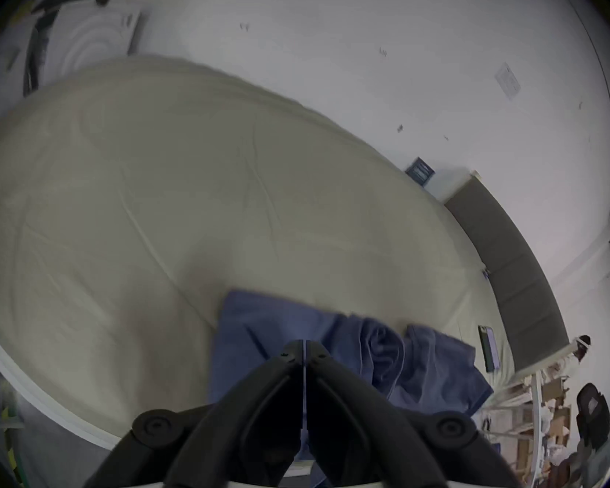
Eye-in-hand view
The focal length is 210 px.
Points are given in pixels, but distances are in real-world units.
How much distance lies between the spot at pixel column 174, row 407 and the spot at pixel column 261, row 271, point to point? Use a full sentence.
The Euclidean distance from the spot at pixel column 174, row 407 to the spot at pixel column 261, row 271 measures 16.1cm.
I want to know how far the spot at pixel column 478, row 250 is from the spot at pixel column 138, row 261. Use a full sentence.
The actual distance between the spot at pixel column 478, row 250 and the spot at pixel column 138, row 261 is close to 127.1cm.
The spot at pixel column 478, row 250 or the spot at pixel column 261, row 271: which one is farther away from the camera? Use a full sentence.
Of the spot at pixel column 478, row 250 and the spot at pixel column 261, row 271, the one with the larger depth is the spot at pixel column 478, row 250.
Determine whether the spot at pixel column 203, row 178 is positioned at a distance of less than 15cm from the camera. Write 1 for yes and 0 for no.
0
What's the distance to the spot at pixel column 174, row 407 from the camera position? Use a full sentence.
The spot at pixel column 174, row 407 appears at a camera distance of 10.5cm.
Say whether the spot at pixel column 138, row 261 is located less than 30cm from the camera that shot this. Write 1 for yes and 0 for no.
1
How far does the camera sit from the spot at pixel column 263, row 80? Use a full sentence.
The camera sees the spot at pixel column 263, row 80 at a depth of 81.5cm.
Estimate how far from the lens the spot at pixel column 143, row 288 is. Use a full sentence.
Measured from the camera, the spot at pixel column 143, row 288 is 14.6cm away.
